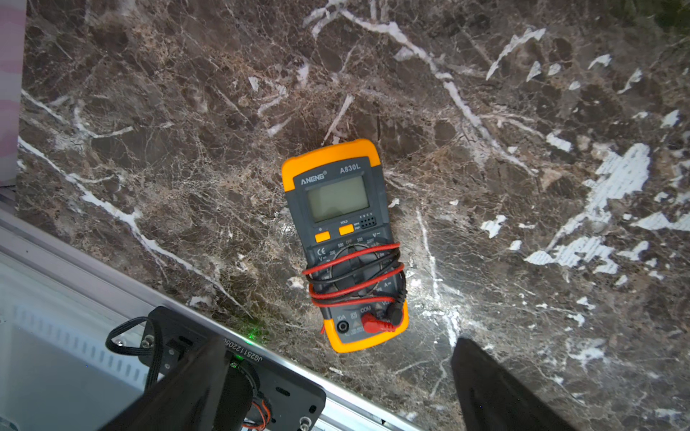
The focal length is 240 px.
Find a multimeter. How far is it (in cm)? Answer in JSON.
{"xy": [334, 186], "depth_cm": 16.7}
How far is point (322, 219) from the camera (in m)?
0.171
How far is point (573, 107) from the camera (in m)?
0.168
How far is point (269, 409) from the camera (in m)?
0.250
